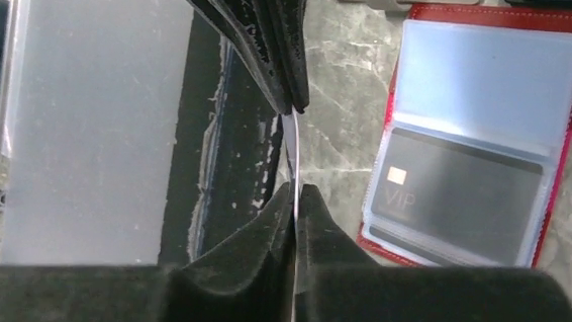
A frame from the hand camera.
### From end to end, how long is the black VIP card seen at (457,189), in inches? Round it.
Approx. 3 in.

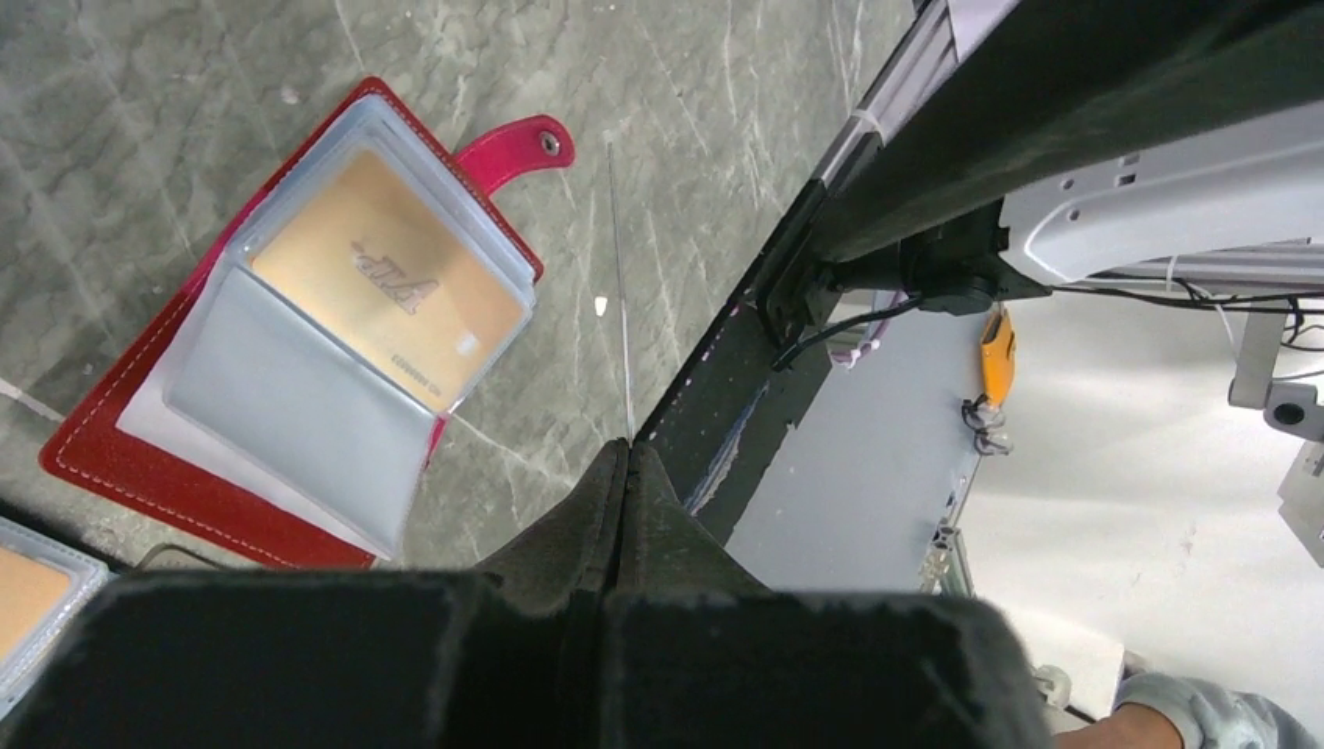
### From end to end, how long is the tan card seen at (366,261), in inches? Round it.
Approx. 3 in.

